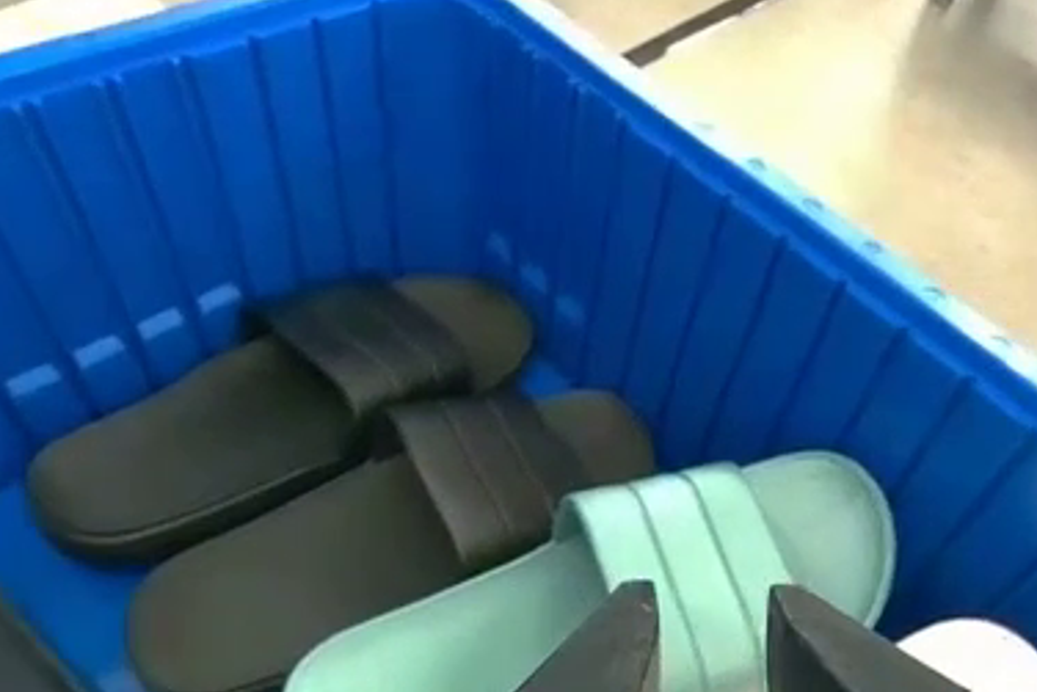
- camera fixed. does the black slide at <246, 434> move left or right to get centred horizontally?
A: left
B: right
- B
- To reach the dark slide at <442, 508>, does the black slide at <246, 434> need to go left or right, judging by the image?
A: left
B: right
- B
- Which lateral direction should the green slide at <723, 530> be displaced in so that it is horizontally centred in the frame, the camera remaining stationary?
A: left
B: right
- A
